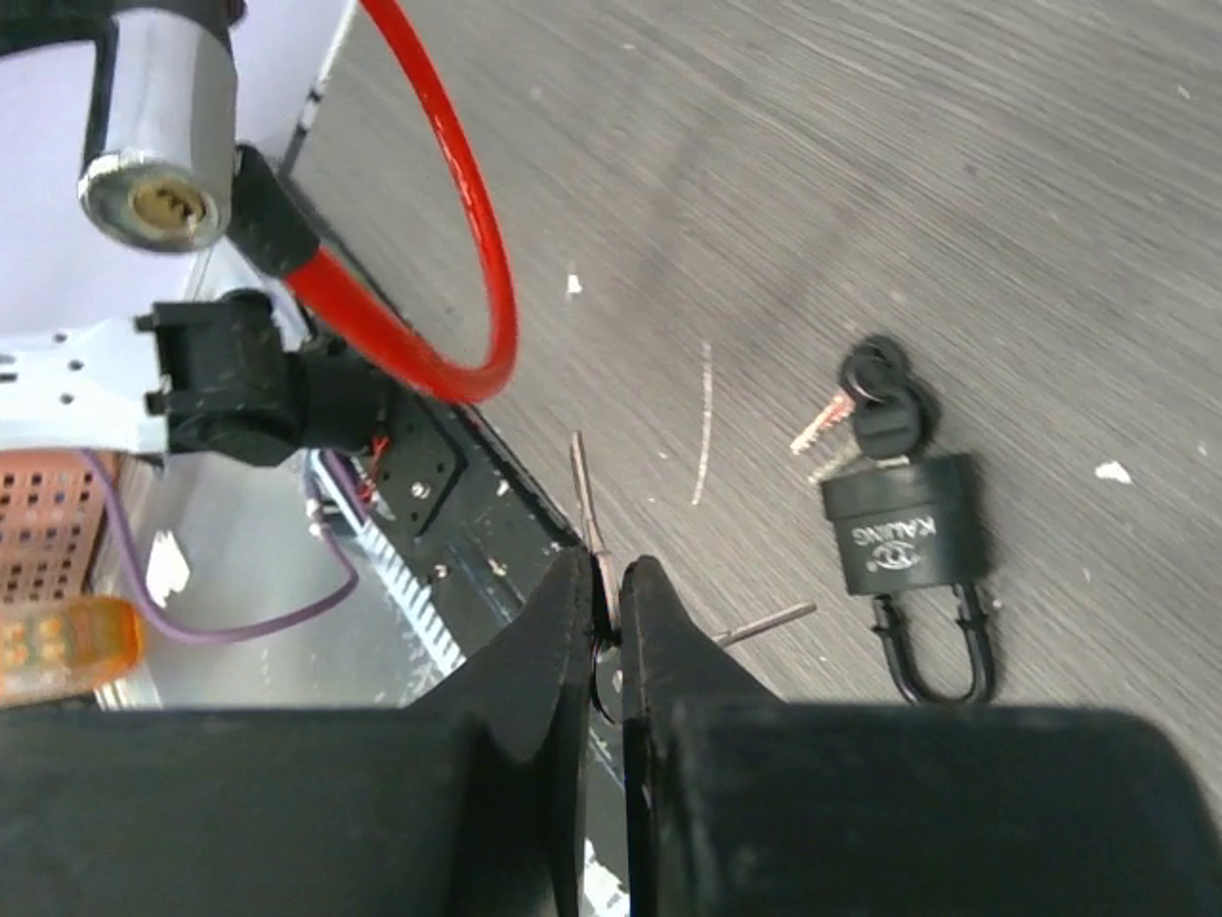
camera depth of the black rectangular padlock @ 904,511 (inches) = 12
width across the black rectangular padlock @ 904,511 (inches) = 2
